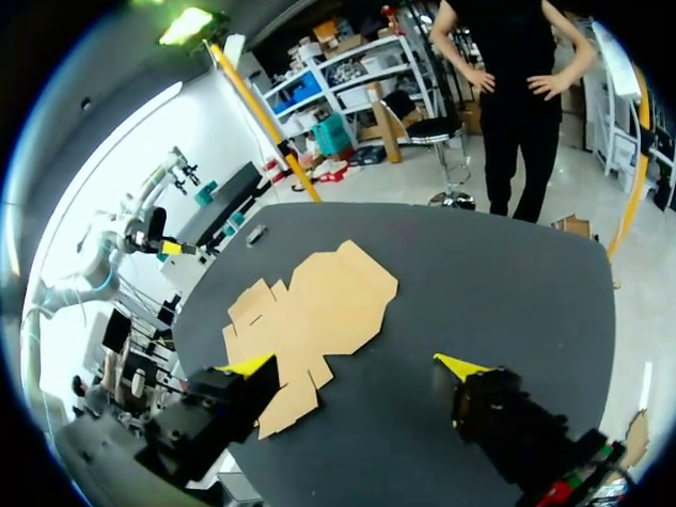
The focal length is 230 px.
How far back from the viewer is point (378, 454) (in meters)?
0.203

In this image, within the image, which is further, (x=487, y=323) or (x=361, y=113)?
(x=361, y=113)

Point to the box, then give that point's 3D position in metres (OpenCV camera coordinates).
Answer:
[316,302], at (-0.043, 0.097, 0.436)

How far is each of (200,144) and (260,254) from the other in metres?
3.061

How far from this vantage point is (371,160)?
247.6cm

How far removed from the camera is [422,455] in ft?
0.589

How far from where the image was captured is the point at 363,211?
577 mm

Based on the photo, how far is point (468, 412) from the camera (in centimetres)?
5.4

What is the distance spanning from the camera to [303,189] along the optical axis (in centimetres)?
285.7

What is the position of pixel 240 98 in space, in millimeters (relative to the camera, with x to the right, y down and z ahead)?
(-1550, -2448, 2645)

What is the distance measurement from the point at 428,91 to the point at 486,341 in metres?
2.473

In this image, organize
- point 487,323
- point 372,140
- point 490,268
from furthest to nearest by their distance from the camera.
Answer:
point 372,140 > point 490,268 > point 487,323

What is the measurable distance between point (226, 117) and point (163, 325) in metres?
3.031

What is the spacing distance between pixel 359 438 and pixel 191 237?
1.663 meters

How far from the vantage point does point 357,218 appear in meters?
0.571

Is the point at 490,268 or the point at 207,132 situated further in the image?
the point at 207,132

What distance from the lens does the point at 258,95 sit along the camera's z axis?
273.4 centimetres

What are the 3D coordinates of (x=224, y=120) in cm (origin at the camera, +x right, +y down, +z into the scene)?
(-178.9, -211.3, 272.1)
